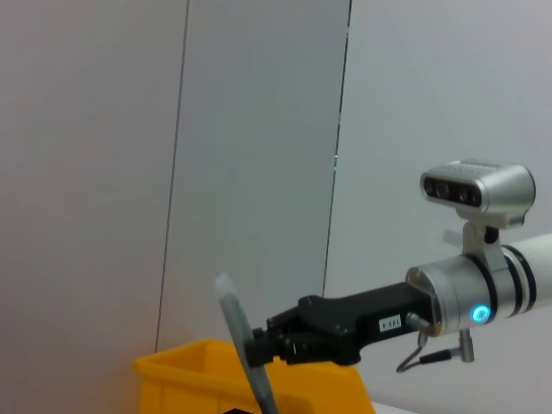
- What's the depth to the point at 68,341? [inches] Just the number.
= 22.0
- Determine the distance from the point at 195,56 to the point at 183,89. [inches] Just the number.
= 1.7
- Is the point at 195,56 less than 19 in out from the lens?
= No
